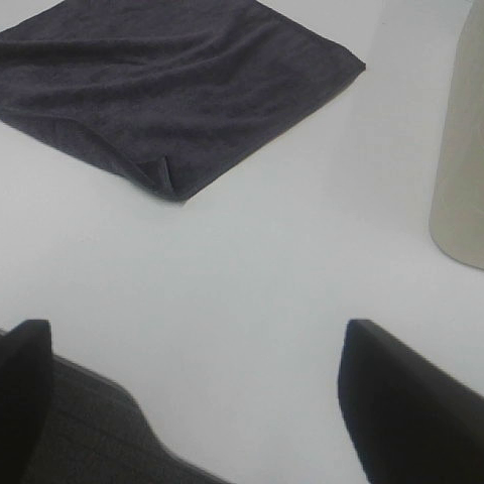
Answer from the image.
Q1. Which way is the dark charcoal cloth located at (159, 91) from the hand, and how far along each of the hand's axes?
[a] left by 2.8 centimeters, up by 1.7 centimeters, forward by 41.7 centimeters
[b] right by 2.8 centimeters, up by 1.7 centimeters, forward by 41.7 centimeters
A1. a

